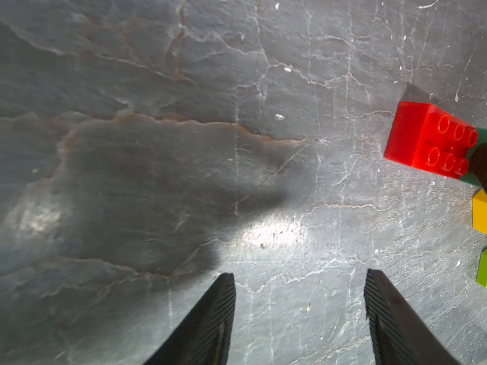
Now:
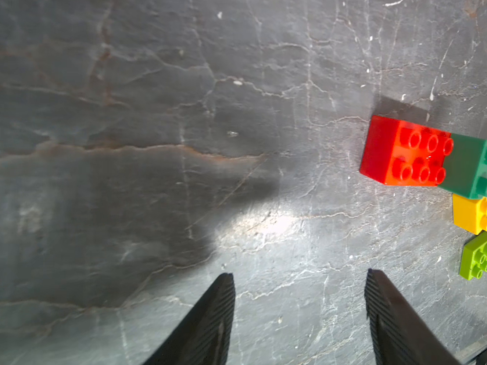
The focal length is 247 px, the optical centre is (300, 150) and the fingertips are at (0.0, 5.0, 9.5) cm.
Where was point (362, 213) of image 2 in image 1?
[388, 207]
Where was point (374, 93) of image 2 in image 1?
[405, 90]
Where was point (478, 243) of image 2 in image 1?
out of view
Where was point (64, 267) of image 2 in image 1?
[127, 230]
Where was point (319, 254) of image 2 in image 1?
[348, 244]
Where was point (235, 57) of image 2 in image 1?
[287, 45]
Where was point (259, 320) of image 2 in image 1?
[289, 305]
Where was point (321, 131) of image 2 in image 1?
[356, 122]
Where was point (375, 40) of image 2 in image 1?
[408, 39]
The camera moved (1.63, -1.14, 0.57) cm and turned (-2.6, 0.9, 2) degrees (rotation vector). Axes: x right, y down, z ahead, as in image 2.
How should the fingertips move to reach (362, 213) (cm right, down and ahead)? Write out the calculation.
Same point in image 1: (388, 207)
Lens distortion: small
With the camera's turn undone = (388, 207) rotated by (2.6, -0.9, -2) degrees = (385, 192)
Disparity in x = 385 - 362 = 23 px
Pixels from centre = 385 - 300 = 85 px
Depth = (focal length * move right - pixels from centre * move ahead) / disparity = (247 * 1.63 - 85 * 0.57) / 23 = (402.61 - 48.45) / 23 = 354.16 / 23 = 15.4 cm
Right of the camera: about 3.9 cm
Down from the camera: about 3.7 cm
From the fingertips = (right, down, depth) - fingertips = (3.9, 3.7, 15.4) - (0.0, 5.0, 9.5) = (3.9, -1.3, 5.9) cm
Would the fingertips close on that exact spot? no
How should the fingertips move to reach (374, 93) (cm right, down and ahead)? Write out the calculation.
Same point in image 1: (405, 90)
Lens distortion: small
With the camera's turn undone = (405, 90) rotated by (2.6, -0.9, -2) degrees = (399, 75)
Disparity in x = 399 - 374 = 25 px
Pixels from centre = 399 - 300 = 99 px
Depth = (focal length * move right - pixels from centre * move ahead) / disparity = (247 * 1.63 - 99 * 0.57) / 25 = (402.61 - 56.43) / 25 = 346.18 / 25 = 13.8 cm
Right of the camera: about 4.2 cm
Down from the camera: about -3.0 cm
From the fingertips = (right, down, depth) - fingertips = (4.2, -3.0, 13.8) - (0.0, 5.0, 9.5) = (4.2, -8.0, 4.3) cm
Would the fingertips close on that exact spot? no
